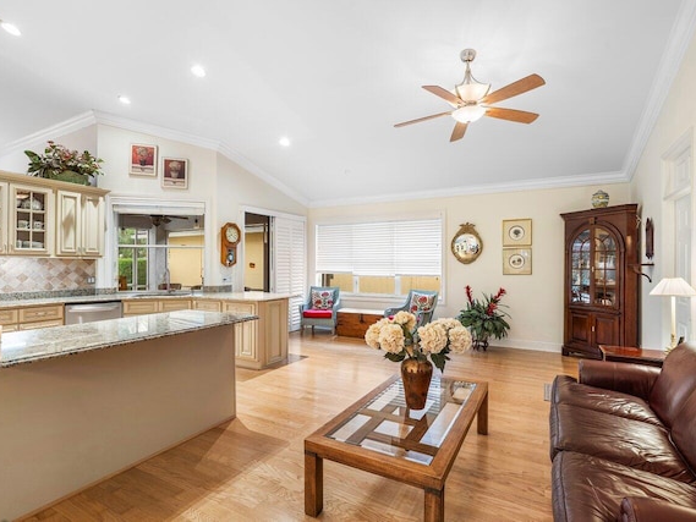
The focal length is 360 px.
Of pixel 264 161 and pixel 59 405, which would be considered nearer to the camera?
pixel 59 405

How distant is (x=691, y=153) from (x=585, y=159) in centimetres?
225

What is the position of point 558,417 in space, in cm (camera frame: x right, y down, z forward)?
(124, 92, 208)

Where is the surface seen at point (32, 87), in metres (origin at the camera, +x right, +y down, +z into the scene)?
(-3.87, -2.13, 4.49)

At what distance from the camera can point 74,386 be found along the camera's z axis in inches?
85.3

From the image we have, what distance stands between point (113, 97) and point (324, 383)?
4333 mm

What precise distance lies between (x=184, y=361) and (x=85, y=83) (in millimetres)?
3688

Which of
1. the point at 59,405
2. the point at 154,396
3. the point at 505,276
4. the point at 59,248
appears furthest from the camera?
the point at 505,276

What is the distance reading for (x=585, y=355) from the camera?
15.8 feet

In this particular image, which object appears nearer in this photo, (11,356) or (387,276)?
(11,356)

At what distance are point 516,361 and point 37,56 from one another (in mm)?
6741

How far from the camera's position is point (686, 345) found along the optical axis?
2.20 meters

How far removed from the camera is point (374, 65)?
3.38 meters

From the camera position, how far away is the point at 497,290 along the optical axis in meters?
5.71

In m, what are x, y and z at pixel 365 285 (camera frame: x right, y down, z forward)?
(0.35, 0.49, 7.13)

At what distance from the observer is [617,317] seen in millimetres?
4379

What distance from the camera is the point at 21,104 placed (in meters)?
4.90

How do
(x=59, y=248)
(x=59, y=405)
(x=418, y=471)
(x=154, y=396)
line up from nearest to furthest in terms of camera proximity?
(x=418, y=471) < (x=59, y=405) < (x=154, y=396) < (x=59, y=248)

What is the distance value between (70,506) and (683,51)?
16.7ft

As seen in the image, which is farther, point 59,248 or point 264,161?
point 264,161

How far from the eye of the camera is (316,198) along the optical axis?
23.7ft

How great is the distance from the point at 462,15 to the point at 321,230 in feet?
16.6

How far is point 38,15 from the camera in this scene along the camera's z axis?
330 centimetres
